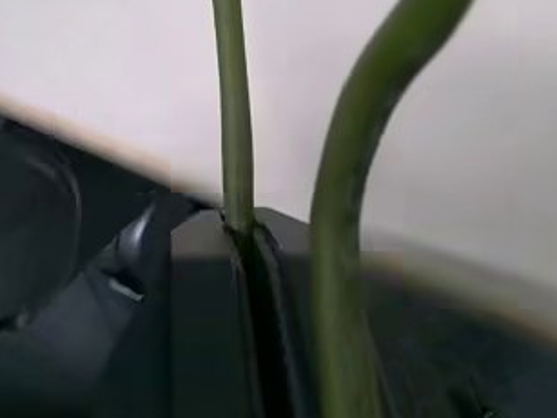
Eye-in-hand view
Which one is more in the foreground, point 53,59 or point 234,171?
Point 234,171

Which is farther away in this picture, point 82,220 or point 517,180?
Point 82,220

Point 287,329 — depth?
About 0.069 m

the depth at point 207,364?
About 0.064 m

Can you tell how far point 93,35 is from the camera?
About 0.139 m

